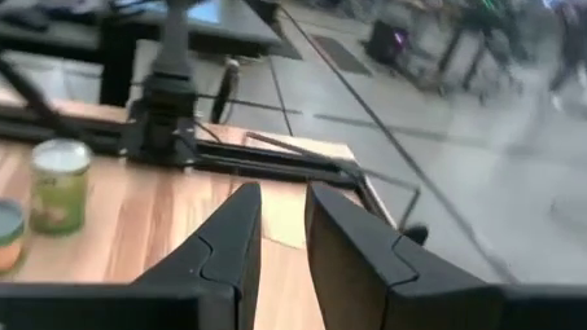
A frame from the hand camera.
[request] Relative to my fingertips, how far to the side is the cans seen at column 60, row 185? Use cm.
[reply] Roughly 22.1 cm left for the cans seen at column 60, row 185.
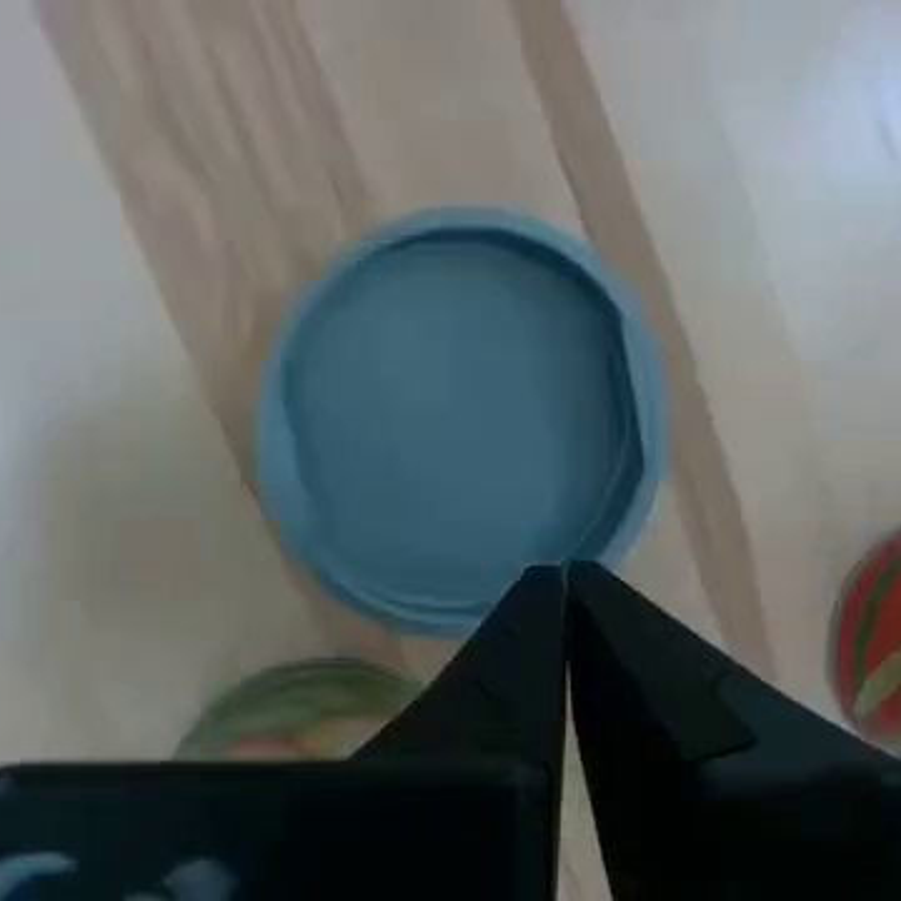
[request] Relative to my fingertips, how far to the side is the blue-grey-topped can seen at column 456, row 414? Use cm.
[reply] Roughly 1.7 cm left for the blue-grey-topped can seen at column 456, row 414.
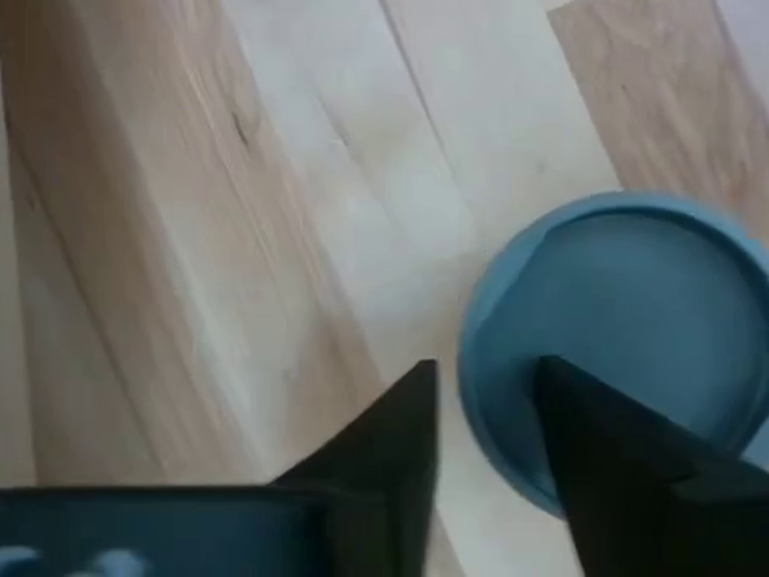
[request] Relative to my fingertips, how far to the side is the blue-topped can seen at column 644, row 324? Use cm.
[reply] Roughly 3.3 cm right for the blue-topped can seen at column 644, row 324.
